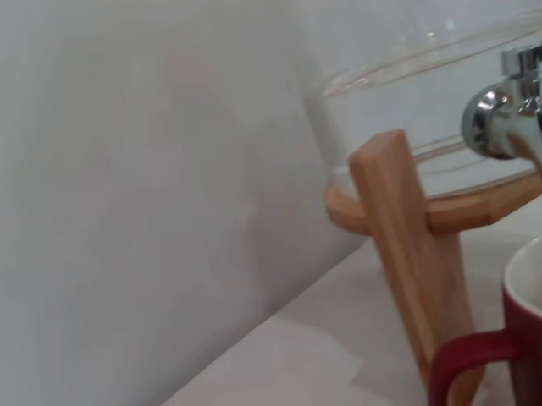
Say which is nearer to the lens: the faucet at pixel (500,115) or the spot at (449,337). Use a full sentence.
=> Looking at the faucet at pixel (500,115) and the spot at (449,337), the camera sits closer to the faucet at pixel (500,115).
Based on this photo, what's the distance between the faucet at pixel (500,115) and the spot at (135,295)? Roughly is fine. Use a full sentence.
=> The distance separating the faucet at pixel (500,115) and the spot at (135,295) is roughly 245 millimeters.
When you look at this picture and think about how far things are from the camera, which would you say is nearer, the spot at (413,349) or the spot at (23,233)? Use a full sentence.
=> Of the spot at (413,349) and the spot at (23,233), the lower depth value goes to the spot at (413,349).
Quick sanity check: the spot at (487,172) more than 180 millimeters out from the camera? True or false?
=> true
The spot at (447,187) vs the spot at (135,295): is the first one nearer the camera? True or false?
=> true
